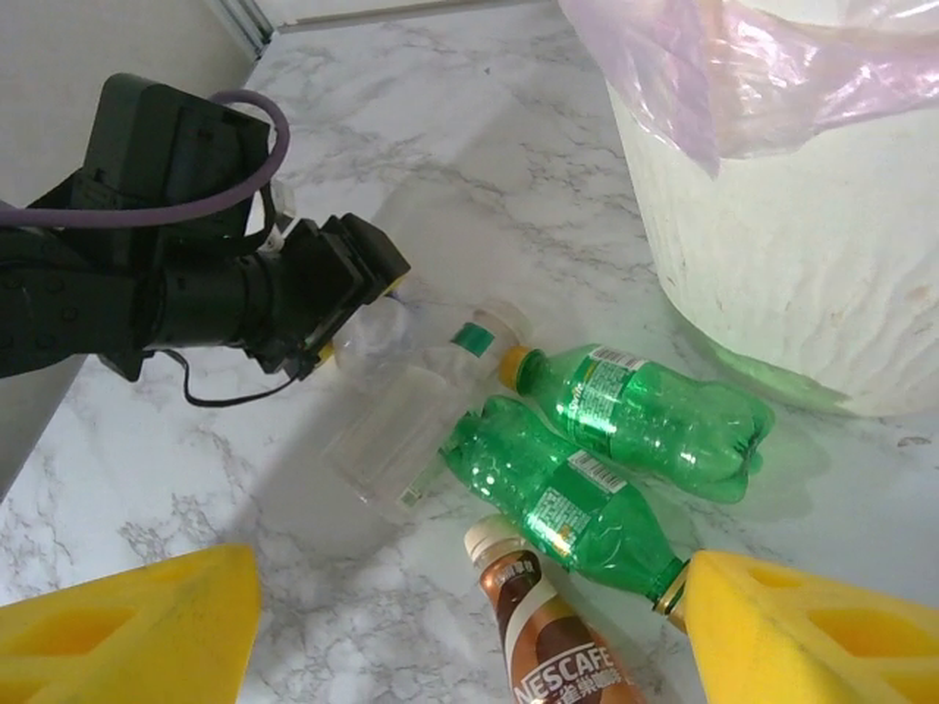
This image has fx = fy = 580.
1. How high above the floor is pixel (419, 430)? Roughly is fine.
47 mm
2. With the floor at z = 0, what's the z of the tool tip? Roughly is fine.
265 mm
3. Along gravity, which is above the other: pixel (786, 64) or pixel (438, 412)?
Pixel (786, 64)
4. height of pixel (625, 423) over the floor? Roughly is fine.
56 mm
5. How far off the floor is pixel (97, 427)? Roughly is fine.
0 mm
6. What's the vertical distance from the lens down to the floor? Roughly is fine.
359 mm
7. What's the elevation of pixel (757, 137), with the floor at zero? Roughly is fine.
227 mm
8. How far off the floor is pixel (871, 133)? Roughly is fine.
231 mm
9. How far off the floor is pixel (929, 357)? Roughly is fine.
94 mm
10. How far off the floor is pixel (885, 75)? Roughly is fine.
252 mm
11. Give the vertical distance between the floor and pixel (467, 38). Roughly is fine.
0 mm
